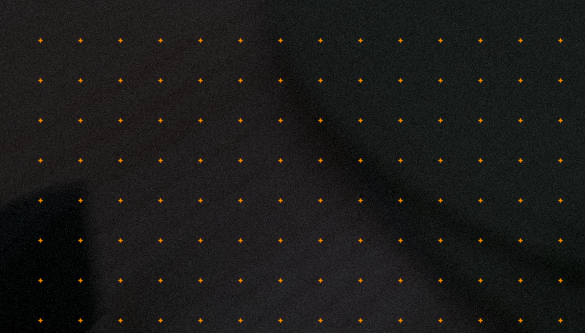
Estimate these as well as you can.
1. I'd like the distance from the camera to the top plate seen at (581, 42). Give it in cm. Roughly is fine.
11 cm.
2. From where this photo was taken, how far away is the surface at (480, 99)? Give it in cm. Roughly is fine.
10 cm.
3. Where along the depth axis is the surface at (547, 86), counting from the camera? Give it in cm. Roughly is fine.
11 cm.
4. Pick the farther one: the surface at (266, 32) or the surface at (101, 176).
The surface at (266, 32).
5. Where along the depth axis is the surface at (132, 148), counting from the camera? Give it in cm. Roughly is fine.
13 cm.
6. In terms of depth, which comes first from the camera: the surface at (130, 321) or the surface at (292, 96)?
The surface at (130, 321).
